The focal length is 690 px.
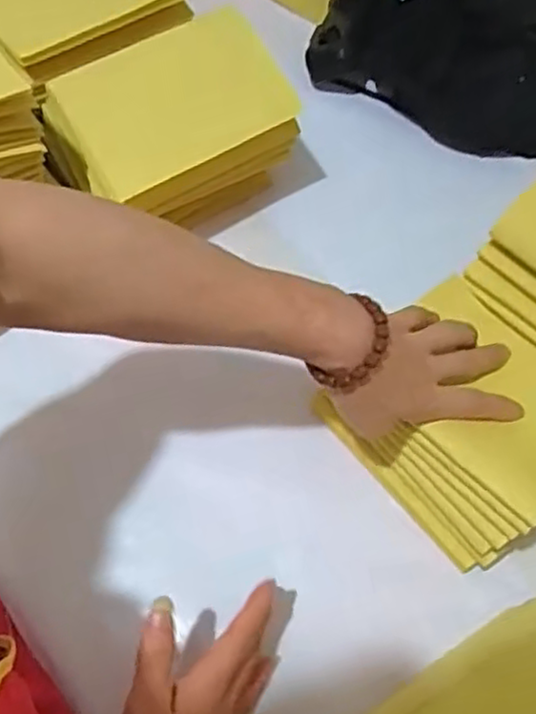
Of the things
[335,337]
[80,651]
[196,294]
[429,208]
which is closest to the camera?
[196,294]

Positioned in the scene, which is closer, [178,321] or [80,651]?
[178,321]

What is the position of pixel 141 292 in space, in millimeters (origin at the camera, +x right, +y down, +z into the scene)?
(-60, -29, 324)

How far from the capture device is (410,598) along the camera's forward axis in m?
0.46

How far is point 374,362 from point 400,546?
16.3 cm

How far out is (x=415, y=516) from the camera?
483mm

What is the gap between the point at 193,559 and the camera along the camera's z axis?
473 millimetres

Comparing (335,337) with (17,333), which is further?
(17,333)

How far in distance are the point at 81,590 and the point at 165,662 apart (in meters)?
0.12

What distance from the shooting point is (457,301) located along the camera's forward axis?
1.659 ft

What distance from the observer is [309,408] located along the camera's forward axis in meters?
0.51

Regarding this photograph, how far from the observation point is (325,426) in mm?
508

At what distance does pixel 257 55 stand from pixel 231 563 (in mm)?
382

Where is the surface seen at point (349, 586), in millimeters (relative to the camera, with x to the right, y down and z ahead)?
(55, 159, 471)

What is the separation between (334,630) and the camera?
1.499 ft

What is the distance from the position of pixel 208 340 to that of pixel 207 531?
0.600 ft

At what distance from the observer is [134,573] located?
46.1 centimetres

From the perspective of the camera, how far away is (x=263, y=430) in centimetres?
50.8

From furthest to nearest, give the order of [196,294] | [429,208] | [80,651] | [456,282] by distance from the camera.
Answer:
[429,208] > [456,282] > [80,651] > [196,294]

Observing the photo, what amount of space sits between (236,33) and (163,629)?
0.44 metres

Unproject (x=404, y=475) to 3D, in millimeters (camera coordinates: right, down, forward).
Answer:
(94, 84, 484)

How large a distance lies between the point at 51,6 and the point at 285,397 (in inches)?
16.12

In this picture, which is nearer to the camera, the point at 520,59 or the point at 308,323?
the point at 308,323
